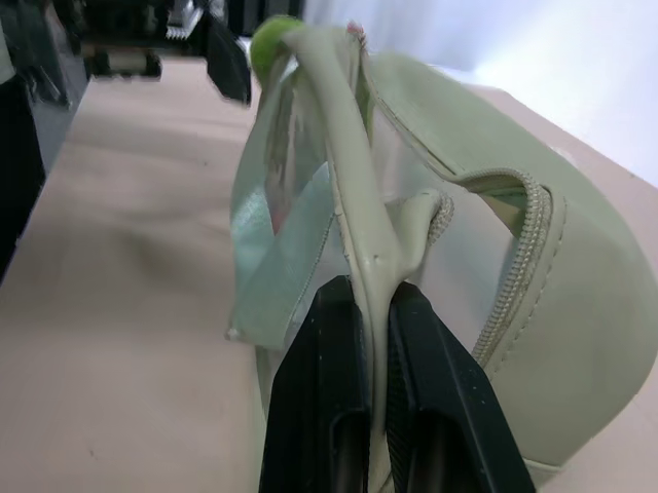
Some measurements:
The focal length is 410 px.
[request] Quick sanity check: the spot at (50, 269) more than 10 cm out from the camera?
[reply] Yes
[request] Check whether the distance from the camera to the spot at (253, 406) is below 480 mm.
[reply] Yes
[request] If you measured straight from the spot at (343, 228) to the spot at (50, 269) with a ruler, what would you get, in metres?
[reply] ~0.238 m
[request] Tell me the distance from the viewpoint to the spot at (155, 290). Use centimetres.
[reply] ~24.8 cm
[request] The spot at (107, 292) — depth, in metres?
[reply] ~0.241 m
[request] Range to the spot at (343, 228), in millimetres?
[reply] ~82 mm
